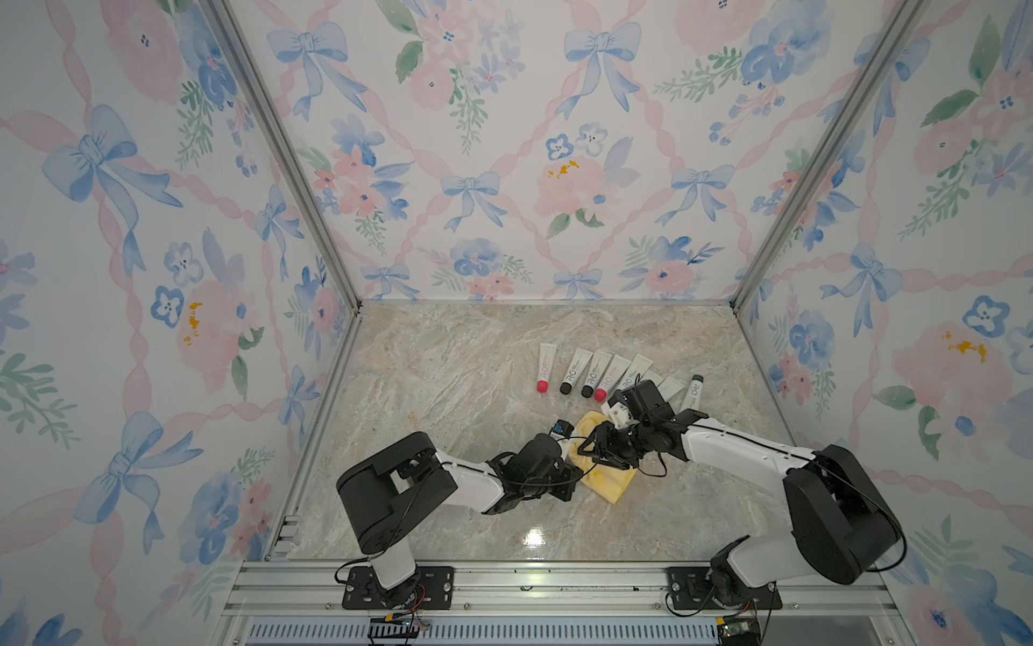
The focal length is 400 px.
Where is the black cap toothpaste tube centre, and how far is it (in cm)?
(600, 360), 108.5 cm
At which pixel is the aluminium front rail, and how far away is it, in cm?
(633, 595), 77.2 cm
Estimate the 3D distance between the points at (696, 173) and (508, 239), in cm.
49.1
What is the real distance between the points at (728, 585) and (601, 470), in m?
0.294
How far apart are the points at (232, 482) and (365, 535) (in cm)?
47.5
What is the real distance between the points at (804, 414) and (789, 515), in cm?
63.4
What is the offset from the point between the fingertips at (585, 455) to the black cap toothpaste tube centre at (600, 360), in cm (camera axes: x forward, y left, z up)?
21.7, -7.3, 19.6
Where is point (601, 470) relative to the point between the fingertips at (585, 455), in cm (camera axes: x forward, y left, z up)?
0.0, -3.5, -3.4
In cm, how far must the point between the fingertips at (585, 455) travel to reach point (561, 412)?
15.5
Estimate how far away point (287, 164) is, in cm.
89.4
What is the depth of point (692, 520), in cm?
84.0
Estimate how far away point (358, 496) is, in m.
0.490
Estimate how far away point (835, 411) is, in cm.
90.1
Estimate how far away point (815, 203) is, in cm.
95.3
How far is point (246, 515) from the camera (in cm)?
79.5
